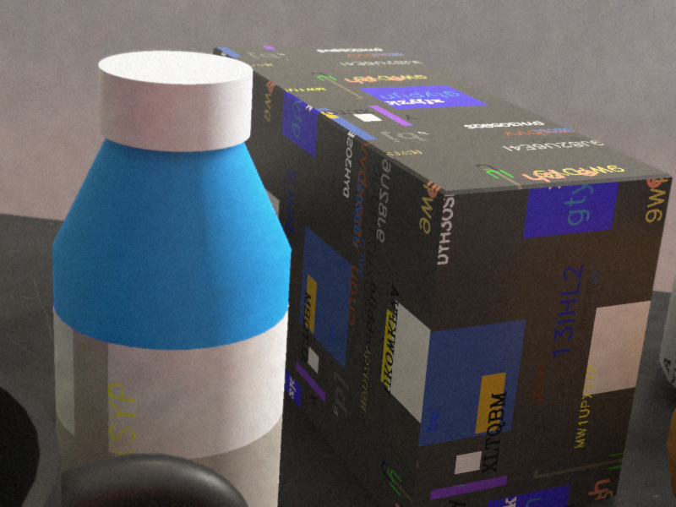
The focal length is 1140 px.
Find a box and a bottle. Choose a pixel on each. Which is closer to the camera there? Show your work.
Box: at (454, 278), depth ≈ 26.8 cm
Bottle: at (173, 279), depth ≈ 21.6 cm
Depths: 21.6 < 26.8
Closer to the camera: bottle
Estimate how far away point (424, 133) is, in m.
0.306
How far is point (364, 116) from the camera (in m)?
0.319
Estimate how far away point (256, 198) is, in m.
0.229
